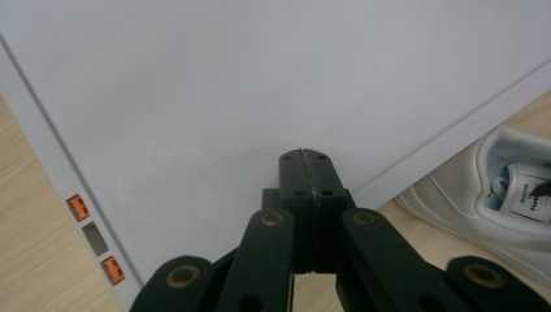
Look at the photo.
Q: Is the spot at (283,191) less than 0.1 m out from the lens? Write 1 for yes and 0 for no.
A: 1
Q: Based on this photo, what's the distance between the spot at (164,24) and the spot at (533,248)? Reply in plain English.
A: It's about 0.29 m.
Q: Which is nearer to the camera, would you say: the spot at (304,130) or the spot at (533,248)? Reply in plain English.
A: Closer: the spot at (304,130)
Q: Estimate the distance from the camera to the spot at (265,118). Reply in plain English.
A: Maybe 0.12 m.
Q: Compute the depth difference, the spot at (455,198) minus the spot at (408,12). Reply in plain English.
A: 0.08 m behind.
Q: Could you estimate how far the spot at (164,24) is from the camera? Reply in plain English.
A: 0.12 m from the camera.
Q: distance between the spot at (265,118) and the spot at (455,198)? Reply in plain English.
A: About 0.17 m apart.
